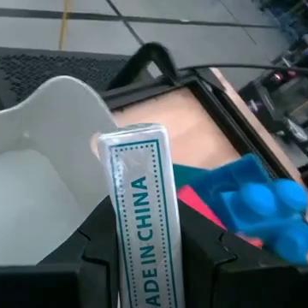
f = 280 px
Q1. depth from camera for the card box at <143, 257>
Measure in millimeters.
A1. 74 millimeters

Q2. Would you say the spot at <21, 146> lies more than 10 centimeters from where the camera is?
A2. Yes

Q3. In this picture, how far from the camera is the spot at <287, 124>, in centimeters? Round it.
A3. 308 centimeters

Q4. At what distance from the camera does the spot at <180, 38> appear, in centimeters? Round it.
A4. 297 centimeters

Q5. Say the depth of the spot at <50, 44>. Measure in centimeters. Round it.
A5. 164 centimeters

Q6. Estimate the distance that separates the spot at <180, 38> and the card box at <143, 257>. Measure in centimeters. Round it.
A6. 315 centimeters

